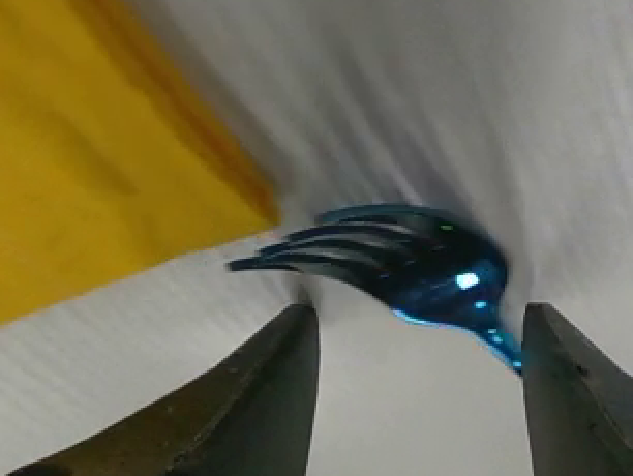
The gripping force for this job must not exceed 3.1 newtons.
Estimate how far from the lens pixel [298, 325] is. A rough figure will do.
=> 130mm.
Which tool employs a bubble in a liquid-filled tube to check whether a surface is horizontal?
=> A spirit level
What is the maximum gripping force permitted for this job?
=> The maximum permitted gripping force is 3.1 newtons.
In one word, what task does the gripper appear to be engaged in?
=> Grasping
From the camera, how far is pixel [106, 323]? A rough figure will do.
=> 154mm.
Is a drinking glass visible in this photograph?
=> No, there is none.
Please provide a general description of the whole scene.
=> A shiny blue fork lies on a pale grey surface, between the two dark fingers of a gripper at the bottom of the view. A yellow item with a pointed corner occupies the upper left, close to the tines of the fork.
In the actual world, the blue fork @ [435, 280] is how far from pixel [298, 325]? A rough figure will do.
=> 25mm.
